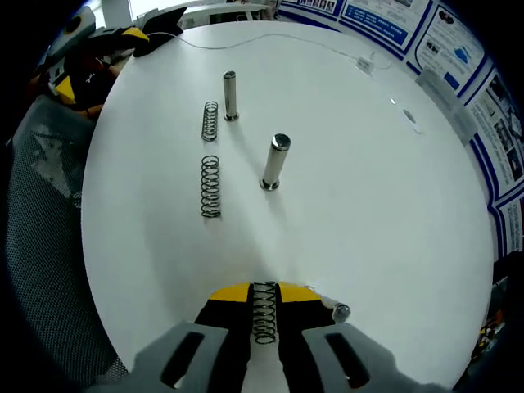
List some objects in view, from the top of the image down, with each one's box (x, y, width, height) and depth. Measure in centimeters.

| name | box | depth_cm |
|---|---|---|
| silver metal pin | [223, 70, 16, 51] | 12.0 |
| silver metal pin | [260, 133, 31, 58] | 9.5 |
| silver metal pin | [332, 303, 18, 20] | 6.6 |

